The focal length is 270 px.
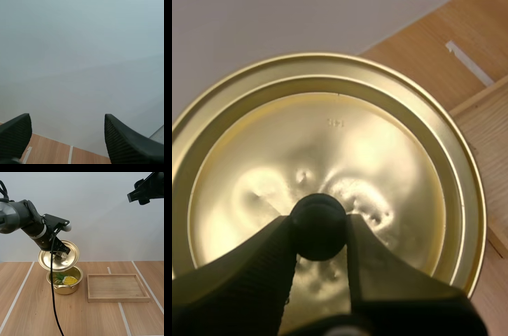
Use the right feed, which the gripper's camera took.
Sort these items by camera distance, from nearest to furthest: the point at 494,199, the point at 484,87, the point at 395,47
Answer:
the point at 494,199
the point at 484,87
the point at 395,47

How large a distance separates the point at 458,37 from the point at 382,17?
0.357ft

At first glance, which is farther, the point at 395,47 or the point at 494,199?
the point at 395,47

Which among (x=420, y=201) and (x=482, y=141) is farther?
(x=482, y=141)

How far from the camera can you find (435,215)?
5.85 inches

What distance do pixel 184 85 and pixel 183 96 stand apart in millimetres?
19

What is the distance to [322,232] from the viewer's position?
0.12 meters

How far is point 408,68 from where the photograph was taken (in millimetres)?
358

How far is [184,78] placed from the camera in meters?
0.39

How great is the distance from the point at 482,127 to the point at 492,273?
16.1cm

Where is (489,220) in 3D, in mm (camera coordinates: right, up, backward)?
(150, -53, -266)

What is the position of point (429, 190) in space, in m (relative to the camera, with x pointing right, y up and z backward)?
(0.050, -0.013, -0.150)

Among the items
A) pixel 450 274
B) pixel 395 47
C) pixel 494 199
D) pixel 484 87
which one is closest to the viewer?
pixel 450 274

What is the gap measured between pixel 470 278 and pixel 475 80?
0.28 meters

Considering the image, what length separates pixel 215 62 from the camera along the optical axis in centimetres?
39.2

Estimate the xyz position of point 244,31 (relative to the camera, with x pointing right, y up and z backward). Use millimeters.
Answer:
(-141, 201, -404)

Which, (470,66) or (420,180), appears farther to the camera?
(470,66)

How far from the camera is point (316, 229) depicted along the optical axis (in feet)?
0.39

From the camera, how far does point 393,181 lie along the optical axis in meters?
0.15

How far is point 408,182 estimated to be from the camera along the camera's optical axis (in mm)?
151

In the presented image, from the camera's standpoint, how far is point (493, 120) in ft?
1.02

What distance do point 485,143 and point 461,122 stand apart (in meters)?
0.04

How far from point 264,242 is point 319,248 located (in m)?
0.03
